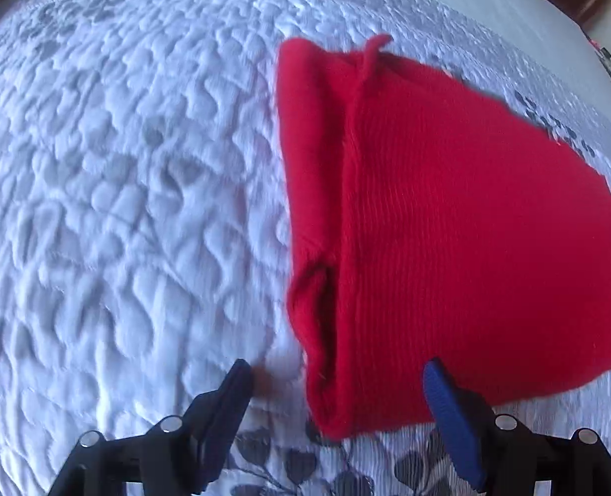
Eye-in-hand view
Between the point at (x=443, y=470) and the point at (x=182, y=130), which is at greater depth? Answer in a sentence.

Of the point at (x=443, y=470) and the point at (x=182, y=130), the one with the larger depth is the point at (x=182, y=130).

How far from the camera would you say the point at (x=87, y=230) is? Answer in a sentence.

The estimated depth of the point at (x=87, y=230) from the camera is 4.9 inches.

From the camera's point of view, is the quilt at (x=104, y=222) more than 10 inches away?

No

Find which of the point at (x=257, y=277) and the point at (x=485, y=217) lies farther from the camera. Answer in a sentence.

Of the two, the point at (x=257, y=277) and the point at (x=485, y=217), the farther is the point at (x=485, y=217).

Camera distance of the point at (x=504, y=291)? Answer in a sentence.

The camera sees the point at (x=504, y=291) at a depth of 6.0 inches.

